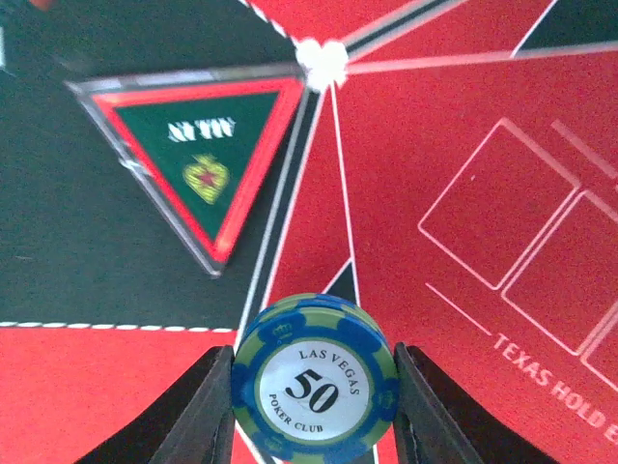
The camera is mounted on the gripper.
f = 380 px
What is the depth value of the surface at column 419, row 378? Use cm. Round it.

7 centimetres.

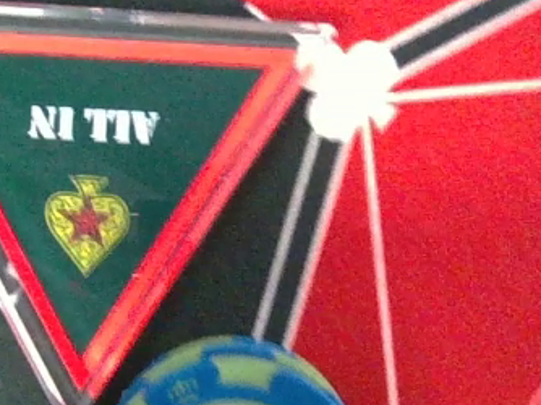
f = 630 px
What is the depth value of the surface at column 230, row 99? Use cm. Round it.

10 centimetres.

